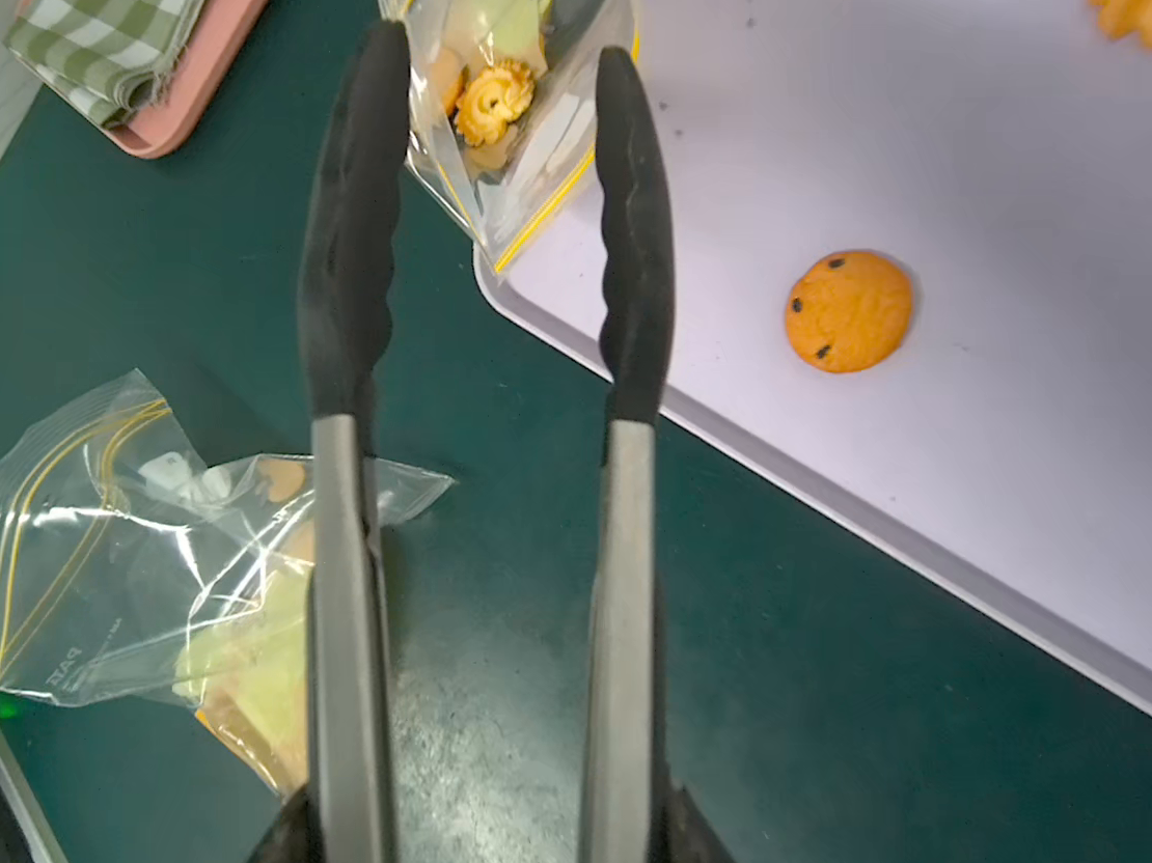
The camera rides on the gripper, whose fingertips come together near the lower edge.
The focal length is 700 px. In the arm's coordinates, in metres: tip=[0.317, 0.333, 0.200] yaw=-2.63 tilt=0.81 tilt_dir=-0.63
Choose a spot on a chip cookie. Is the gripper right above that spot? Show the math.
Chip cookie: pixel (849, 310)
Spot straight below the gripper: (485, 836)
Error right in the picture: about 0.069 m
Error up in the picture: about 0.132 m
Picture right, in the arm's axes = (cos(yaw), sin(yaw)) = (cos(-2.63), sin(-2.63)) = (-0.872, -0.490)
Picture up, in the arm's axes = (-sin(yaw), cos(yaw)) = (0.490, -0.872)
Move = error right * picture right + error up * picture up = 0.069 * (-0.872, -0.490) + 0.132 * (0.490, -0.872) = (0.005, -0.149) m
New position = tip + move = (0.317, 0.333) + (0.005, -0.149) = (0.322, 0.184) m
Length of the move = sqrt(0.005^2 + (-0.149)^2) = 0.149 m
Lined up (within 0.02 m)? 0.149 >= 0.02, so no
